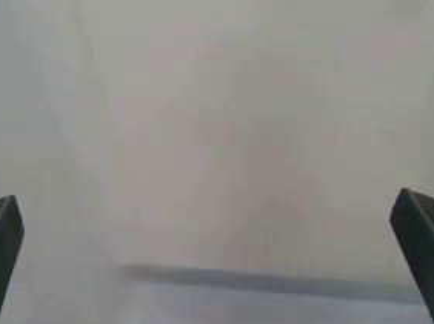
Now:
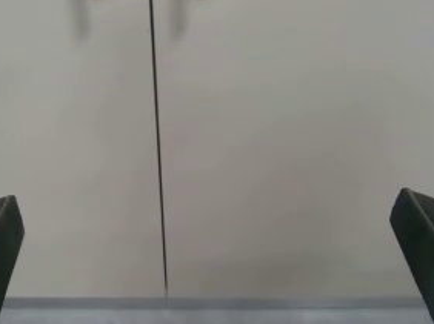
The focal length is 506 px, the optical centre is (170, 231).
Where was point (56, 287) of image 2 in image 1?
[291, 270]
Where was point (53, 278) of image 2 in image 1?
[291, 260]
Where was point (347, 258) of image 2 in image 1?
out of view
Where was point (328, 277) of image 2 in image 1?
out of view
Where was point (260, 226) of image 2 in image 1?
out of view
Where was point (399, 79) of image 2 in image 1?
out of view
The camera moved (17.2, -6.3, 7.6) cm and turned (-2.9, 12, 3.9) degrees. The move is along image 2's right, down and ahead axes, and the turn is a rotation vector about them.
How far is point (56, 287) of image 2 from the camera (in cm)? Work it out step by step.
In image 1: (291, 270)
Lens distortion: small
Corrected for the turn = (291, 270) rotated by (2.9, -12, -3.9) degrees = (184, 239)
Shift in x = 184 − 56 = 128 px
Pixels from centre = 184 − 170 = 14 px
Depth = (focal length × move right − pixels from centre × move ahead) ÷ shift = (506 × 17.2 − 14 × 7.6) ÷ 128 = (8703.2 − 106.4) ÷ 128 = 8596.8 ÷ 128 = 67.2 cm
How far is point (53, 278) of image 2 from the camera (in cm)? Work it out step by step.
In image 1: (291, 260)
Lens distortion: small
Corrected for the turn = (291, 260) rotated by (2.9, -12, -3.9) degrees = (184, 229)
Shift in x = 184 − 53 = 131 px
Pixels from centre = 184 − 170 = 14 px
Depth = (focal length × move right − pixels from centre × move ahead) ÷ shift = (506 × 17.2 − 14 × 7.6) ÷ 131 = (8703.2 − 106.4) ÷ 131 = 8596.8 ÷ 131 = 65.6 cm
